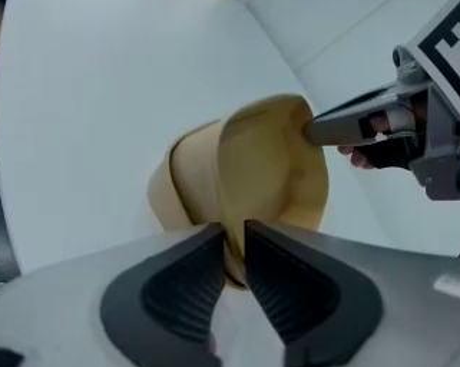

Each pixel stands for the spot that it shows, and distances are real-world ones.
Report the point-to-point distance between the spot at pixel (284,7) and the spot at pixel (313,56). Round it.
17 cm
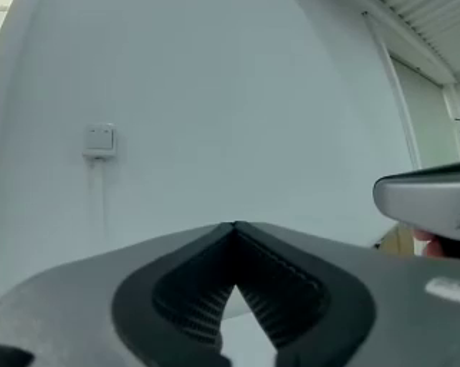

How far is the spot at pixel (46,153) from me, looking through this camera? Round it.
45 cm
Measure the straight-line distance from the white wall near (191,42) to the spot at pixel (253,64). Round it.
26 cm
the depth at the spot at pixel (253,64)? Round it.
75 cm
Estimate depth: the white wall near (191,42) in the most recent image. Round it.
63 cm
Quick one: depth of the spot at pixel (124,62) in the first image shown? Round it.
18 cm
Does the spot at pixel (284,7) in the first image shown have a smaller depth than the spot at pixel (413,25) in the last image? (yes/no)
yes
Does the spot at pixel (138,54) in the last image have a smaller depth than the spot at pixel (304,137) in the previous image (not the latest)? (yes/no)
no
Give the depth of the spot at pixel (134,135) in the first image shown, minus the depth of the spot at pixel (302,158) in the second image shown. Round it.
-68 cm
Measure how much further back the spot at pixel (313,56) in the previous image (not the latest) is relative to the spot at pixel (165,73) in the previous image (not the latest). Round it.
29 cm
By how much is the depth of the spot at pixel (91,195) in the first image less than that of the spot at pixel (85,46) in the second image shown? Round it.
34 cm
